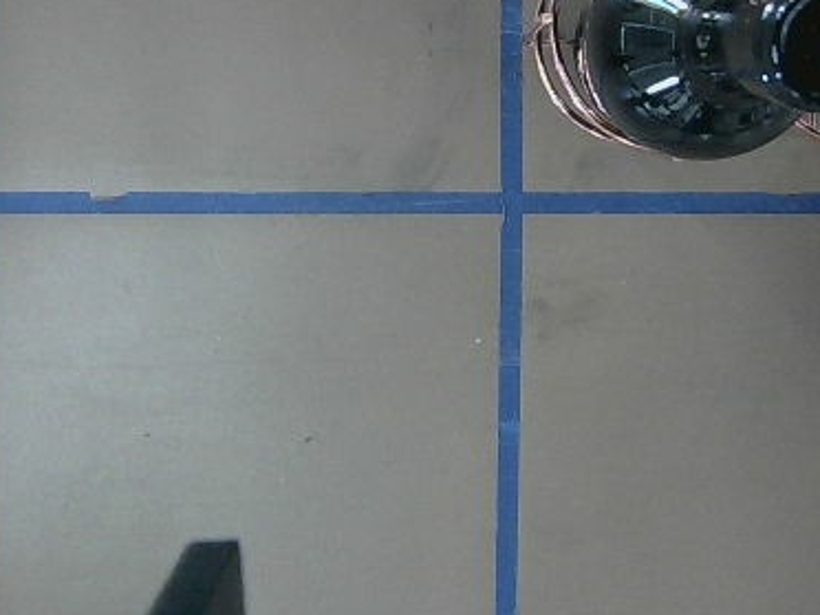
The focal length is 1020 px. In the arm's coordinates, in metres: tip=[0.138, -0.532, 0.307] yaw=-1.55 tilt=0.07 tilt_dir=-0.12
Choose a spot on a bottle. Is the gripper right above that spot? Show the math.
Bottle: pixel (710, 40)
Where the gripper would land: (494, 291)
Error right in the image ≈ 0.053 m
Error up in the image ≈ 0.091 m
Image right, in the arm's axes = (cos(yaw), sin(yaw)) = (cos(-1.55), sin(-1.55)) = (0.021, -1.000)
Image up, in the arm's axes = (-sin(yaw), cos(yaw)) = (1.000, 0.021)
Move = error right × image right + error up × image up = 0.053 × (0.021, -1.000) + 0.091 × (1.000, 0.021) = (0.092, -0.051) m
New position = tip + move = (0.138, -0.532) + (0.092, -0.051) = (0.230, -0.583) m
Distance to move = √(0.092² + (-0.051)²) = 0.105 m
Lined up (within 0.02 m)? 0.105 ≥ 0.02, so no
